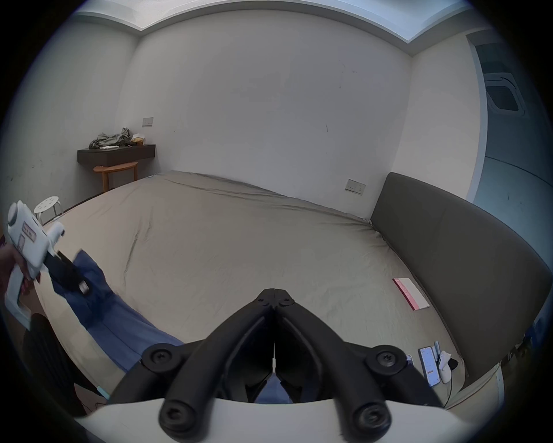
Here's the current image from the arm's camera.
* **the surface at (272, 228) depth value:** 0.82 meters
* **the surface at (154, 109) depth value:** 1.11 meters
* **the surface at (309, 105) depth value:** 1.07 meters
* **the surface at (334, 214) depth value:** 1.27 meters
* **the surface at (370, 303) depth value:** 0.49 meters
* **the surface at (412, 149) depth value:** 0.91 meters
* **camera range to the surface at (359, 218):** 1.36 meters
* **range the surface at (154, 109) to the surface at (412, 149):** 2.42 meters
